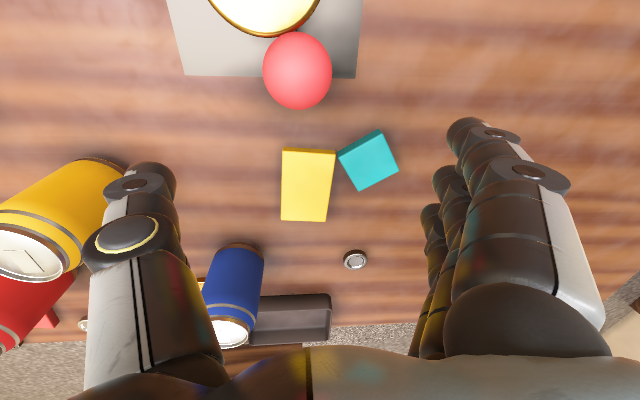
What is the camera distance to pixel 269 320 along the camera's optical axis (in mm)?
437

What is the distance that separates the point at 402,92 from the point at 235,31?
0.509ft

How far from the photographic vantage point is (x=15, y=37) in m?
0.195

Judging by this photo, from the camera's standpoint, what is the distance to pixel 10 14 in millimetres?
187

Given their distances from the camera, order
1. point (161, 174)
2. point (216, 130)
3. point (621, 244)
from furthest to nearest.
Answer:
point (621, 244) → point (216, 130) → point (161, 174)

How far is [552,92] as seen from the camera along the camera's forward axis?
249 millimetres

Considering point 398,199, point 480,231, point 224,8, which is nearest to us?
point 480,231

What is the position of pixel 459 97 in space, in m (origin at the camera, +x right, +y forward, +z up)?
(0.136, 0.246, 0.100)

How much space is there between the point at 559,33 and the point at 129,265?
34.8cm

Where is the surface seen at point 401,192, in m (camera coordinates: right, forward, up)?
(0.099, 0.306, 0.009)

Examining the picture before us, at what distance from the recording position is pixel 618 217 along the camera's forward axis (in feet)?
1.173

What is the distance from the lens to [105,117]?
233 millimetres

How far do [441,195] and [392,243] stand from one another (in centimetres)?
21.9

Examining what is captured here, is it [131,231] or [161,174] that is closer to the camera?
[131,231]

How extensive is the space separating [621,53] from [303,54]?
0.300m

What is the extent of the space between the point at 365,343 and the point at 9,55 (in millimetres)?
2430

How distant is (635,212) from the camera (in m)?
0.354

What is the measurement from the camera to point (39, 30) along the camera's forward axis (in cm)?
19.4

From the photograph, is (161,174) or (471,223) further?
(161,174)

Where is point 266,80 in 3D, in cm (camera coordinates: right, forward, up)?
(-4.0, 18.9, 9.0)

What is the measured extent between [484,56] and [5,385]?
12.298 feet

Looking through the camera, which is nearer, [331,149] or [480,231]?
[480,231]

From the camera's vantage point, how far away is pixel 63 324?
1.335ft
